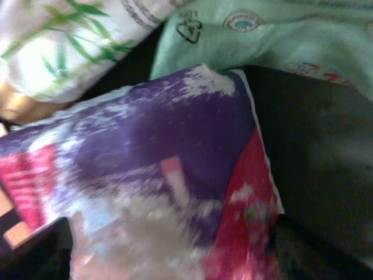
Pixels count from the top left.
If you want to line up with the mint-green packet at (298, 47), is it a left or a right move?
Right
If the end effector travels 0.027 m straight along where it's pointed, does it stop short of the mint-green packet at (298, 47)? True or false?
True
